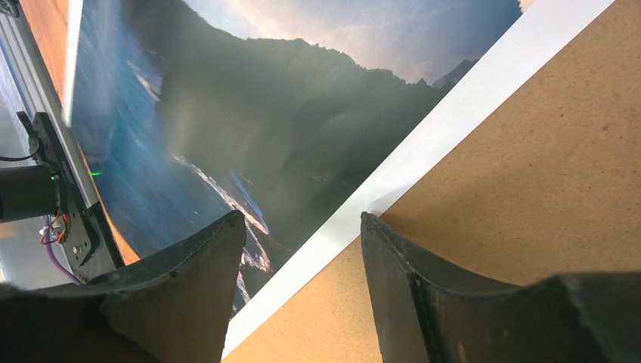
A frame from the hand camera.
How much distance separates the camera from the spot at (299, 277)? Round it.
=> 19 cm
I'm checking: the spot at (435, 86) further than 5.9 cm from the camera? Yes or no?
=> yes
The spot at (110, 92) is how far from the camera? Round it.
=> 25 cm
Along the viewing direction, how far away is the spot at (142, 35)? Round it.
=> 21 cm
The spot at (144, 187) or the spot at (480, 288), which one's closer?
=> the spot at (480, 288)
